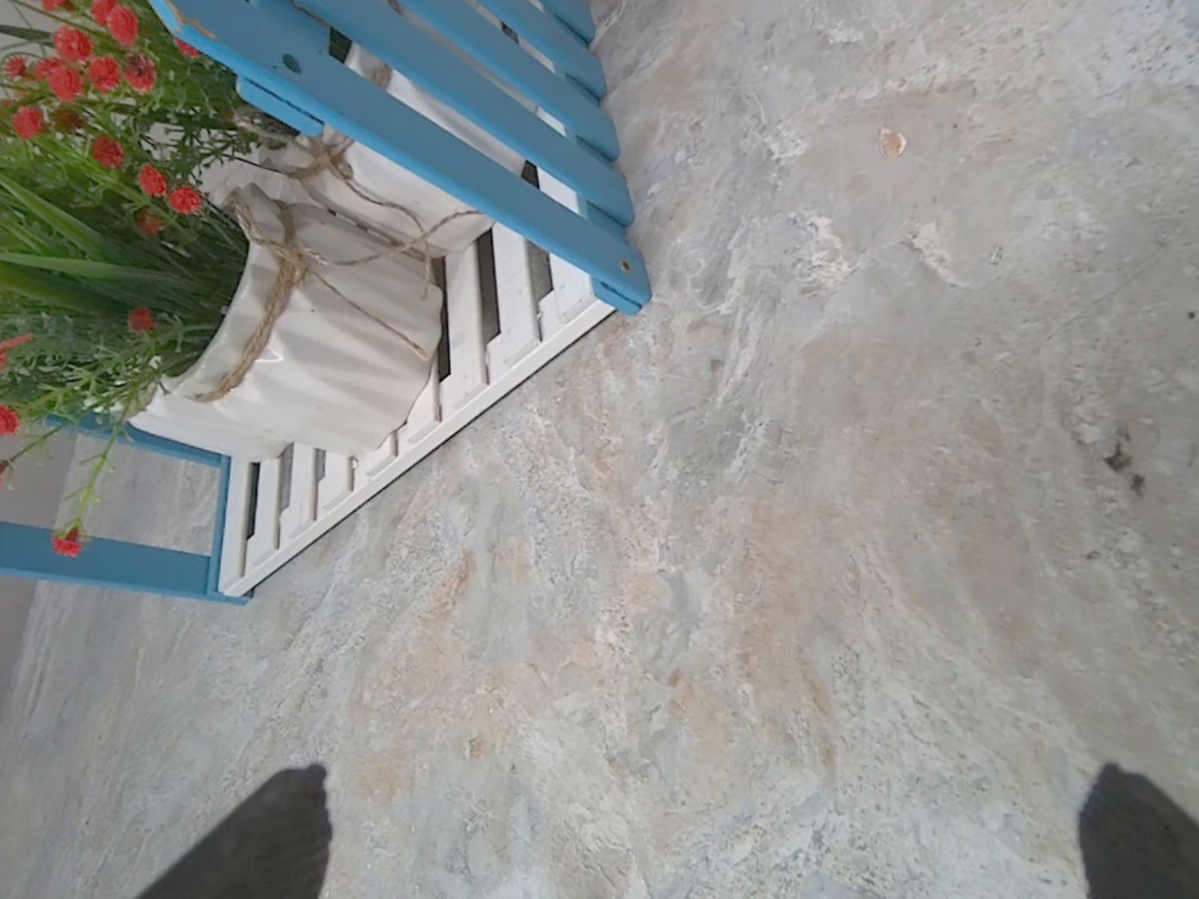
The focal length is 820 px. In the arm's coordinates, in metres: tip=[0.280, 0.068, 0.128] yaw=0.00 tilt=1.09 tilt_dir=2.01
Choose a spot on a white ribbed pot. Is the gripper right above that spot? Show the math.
White ribbed pot: pixel (313, 370)
Spot straight below the gripper: (1056, 796)
Gap right in the picture ≈ -0.239 m
Gap up in the picture ≈ 0.134 m
Picture right, in the arm's axes = (cos(yaw), sin(yaw)) = (cos(0.00), sin(0.00)) = (1.000, 0.000)
Picture up, in the arm's axes = (-sin(yaw), cos(yaw)) = (0.000, 1.000)
Move = gap right · picture right + gap up · picture up = -0.239 · (1.000, 0.000) + 0.134 · (0.000, 1.000) = (-0.239, 0.134) m
New position = tip + move = (0.280, 0.068) + (-0.239, 0.134) = (0.041, 0.202) m
Length of the move = √((-0.239)² + 0.134²) = 0.274 m
Lined up (within 0.02 m)? 0.274 ≥ 0.02, so no
